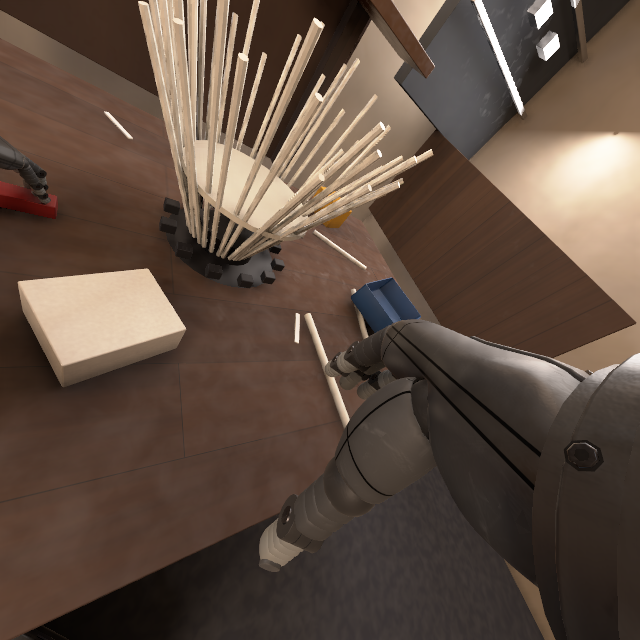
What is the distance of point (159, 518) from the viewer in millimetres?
304

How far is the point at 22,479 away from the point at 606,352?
2229 millimetres

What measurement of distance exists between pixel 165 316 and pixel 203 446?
195 mm

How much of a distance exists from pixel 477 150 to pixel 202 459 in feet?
8.685

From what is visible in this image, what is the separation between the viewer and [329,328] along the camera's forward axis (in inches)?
27.46

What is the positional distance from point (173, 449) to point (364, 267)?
86.1cm

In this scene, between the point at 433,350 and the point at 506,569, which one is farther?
the point at 506,569

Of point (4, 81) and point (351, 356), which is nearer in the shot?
point (351, 356)

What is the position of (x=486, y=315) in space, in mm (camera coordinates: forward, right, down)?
(1525, 974, -26)

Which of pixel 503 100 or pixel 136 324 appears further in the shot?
pixel 503 100

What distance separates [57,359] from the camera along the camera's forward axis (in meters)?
0.284

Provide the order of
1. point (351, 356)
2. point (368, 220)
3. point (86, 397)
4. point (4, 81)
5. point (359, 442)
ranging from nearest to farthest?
1. point (359, 442)
2. point (351, 356)
3. point (86, 397)
4. point (4, 81)
5. point (368, 220)

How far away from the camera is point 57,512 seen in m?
0.263

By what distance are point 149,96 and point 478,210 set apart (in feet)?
6.770

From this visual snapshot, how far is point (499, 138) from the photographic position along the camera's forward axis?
1.934 metres

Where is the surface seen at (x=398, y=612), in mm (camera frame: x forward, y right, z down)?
(1144, 344, 1283)

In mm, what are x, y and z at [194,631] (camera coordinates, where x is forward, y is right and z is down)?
(777, -374, 927)

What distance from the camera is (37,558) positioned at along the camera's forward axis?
0.241 meters

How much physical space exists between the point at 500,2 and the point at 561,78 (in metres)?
0.758

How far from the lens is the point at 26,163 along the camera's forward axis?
34.1cm

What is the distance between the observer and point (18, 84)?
21.15 inches

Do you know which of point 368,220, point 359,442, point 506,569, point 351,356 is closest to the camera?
point 359,442

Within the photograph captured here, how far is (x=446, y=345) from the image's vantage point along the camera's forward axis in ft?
0.254
